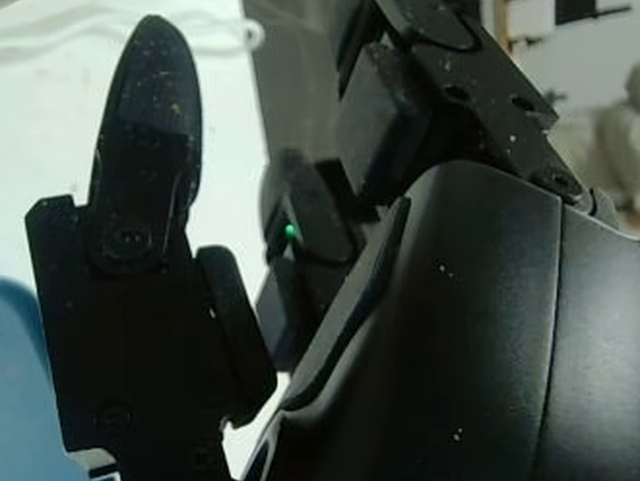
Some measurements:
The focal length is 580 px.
Which has more distance from the camera: the spot at 55,189 or the spot at 472,305? Tell me briefly.
Answer: It would be the spot at 55,189.
Need depth of the spot at 576,392 from the camera. Tell me briefly.
Answer: Close to 6.8 cm.
distance from camera to the spot at 573,363? Tell me briefly.
Answer: 7.0 cm or so.
Which object lies further away from the lens, the spot at 410,464 or the spot at 158,243? Tell me briefly.
Answer: The spot at 158,243, it's more distant.
distance camera the spot at 545,390
Tell me briefly.
Answer: It's about 6.7 cm away.
If I drew a straight line from the spot at 472,305 to the spot at 576,392, how long would it be? Tell me briefly.
Answer: roughly 1.5 cm
